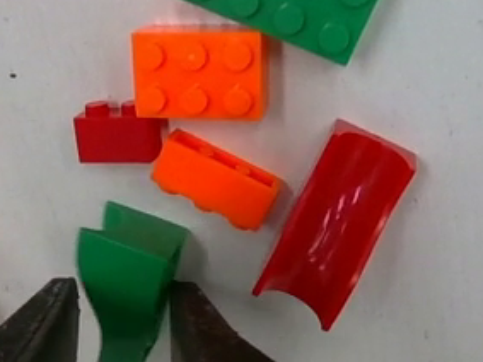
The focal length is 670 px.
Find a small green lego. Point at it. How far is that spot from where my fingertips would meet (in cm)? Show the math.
Where the fingertips would meet: pixel (118, 295), depth ≈ 14.9 cm
Small green lego: pixel (127, 260), depth ≈ 13.2 cm
Forward = object depth − fingertip depth = 13.2 − 14.9 = -1.7 cm
Right of the fingertips ≈ 0.2 cm
Down from the fingertips ≈ -0.9 cm
Total distance = √(forward² + right² + down²) = √((-1.7)² + 0.2² + (-0.9)²) = 1.9 cm
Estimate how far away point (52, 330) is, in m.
0.117
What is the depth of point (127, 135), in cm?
13.3
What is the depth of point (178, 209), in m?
0.143
